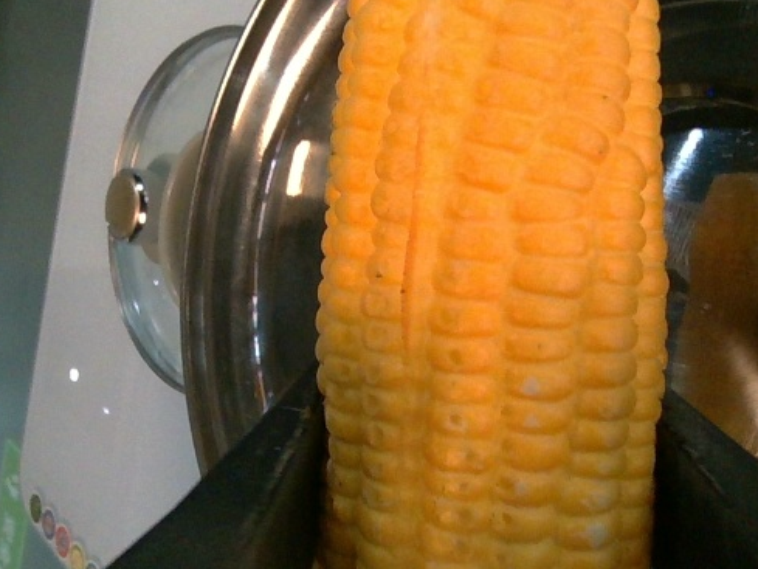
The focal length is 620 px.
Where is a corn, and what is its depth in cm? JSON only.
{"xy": [495, 248], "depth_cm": 7.1}
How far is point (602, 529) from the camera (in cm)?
7.2
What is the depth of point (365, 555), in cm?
7.4
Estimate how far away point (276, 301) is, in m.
0.196
